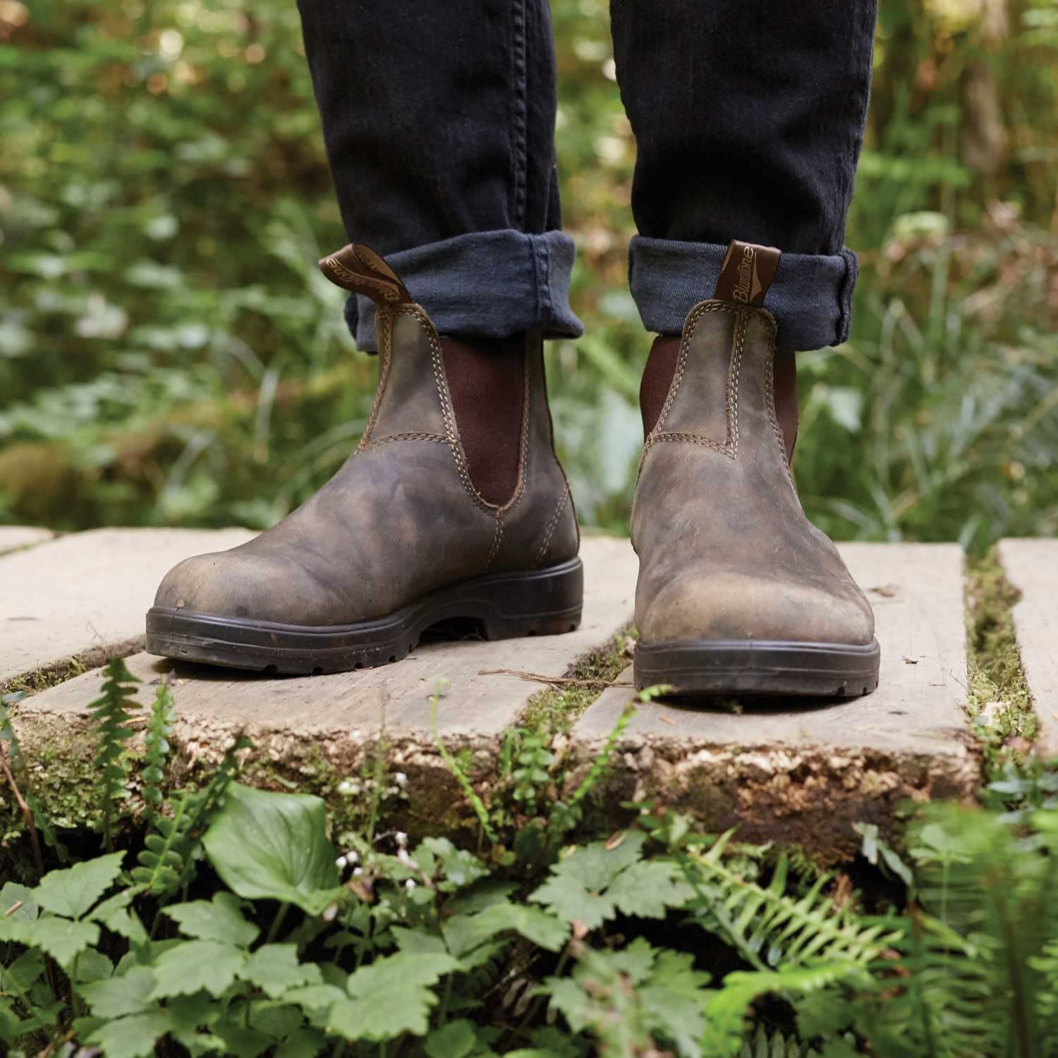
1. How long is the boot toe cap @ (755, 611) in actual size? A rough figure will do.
11 centimeters
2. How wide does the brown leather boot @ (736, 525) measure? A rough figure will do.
9 centimeters
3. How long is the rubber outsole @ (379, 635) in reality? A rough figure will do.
24 centimeters
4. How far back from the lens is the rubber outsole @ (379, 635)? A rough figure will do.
97 centimeters
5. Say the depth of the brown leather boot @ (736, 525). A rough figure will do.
91 centimeters
